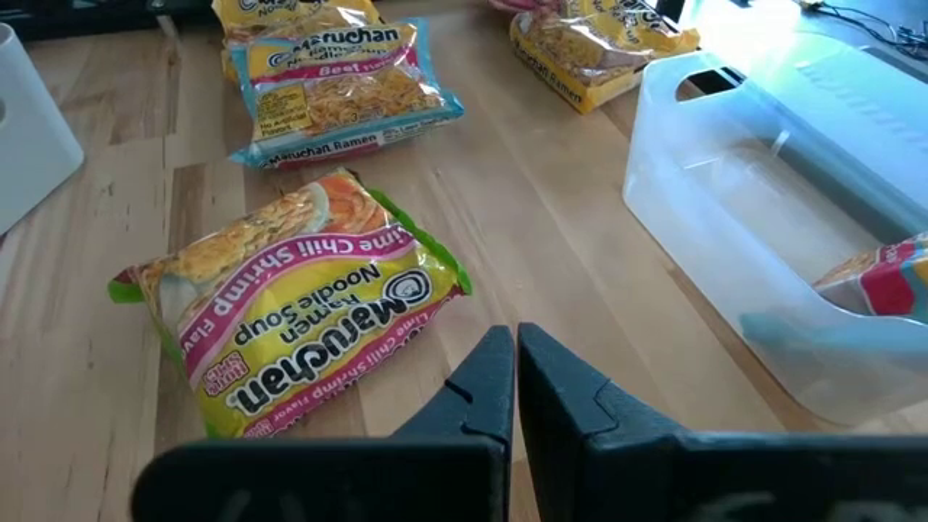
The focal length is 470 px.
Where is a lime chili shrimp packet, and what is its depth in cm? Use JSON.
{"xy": [287, 302], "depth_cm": 21.0}
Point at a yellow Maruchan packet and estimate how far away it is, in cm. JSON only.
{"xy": [587, 42], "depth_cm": 35.4}
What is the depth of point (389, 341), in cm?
21.9
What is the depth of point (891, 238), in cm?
27.3
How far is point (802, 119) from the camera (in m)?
0.308
